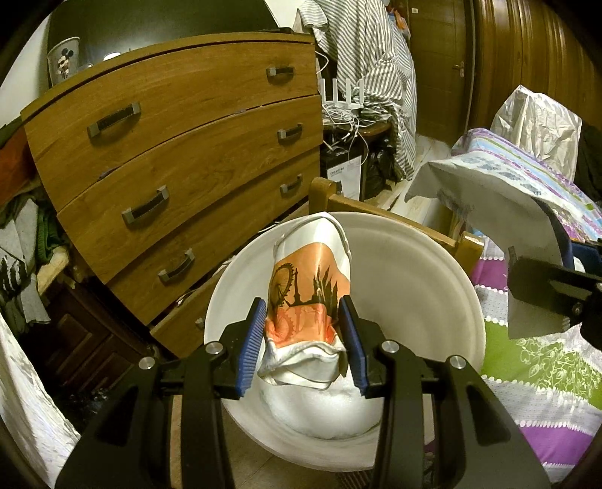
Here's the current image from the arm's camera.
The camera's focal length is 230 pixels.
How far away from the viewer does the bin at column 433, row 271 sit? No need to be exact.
218 millimeters
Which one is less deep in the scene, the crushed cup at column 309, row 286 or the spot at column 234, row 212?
the crushed cup at column 309, row 286
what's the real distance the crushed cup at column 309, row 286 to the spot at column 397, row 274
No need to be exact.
195 millimeters
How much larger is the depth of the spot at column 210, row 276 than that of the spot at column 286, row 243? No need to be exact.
498 millimeters
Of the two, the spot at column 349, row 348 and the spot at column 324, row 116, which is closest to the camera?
the spot at column 349, row 348
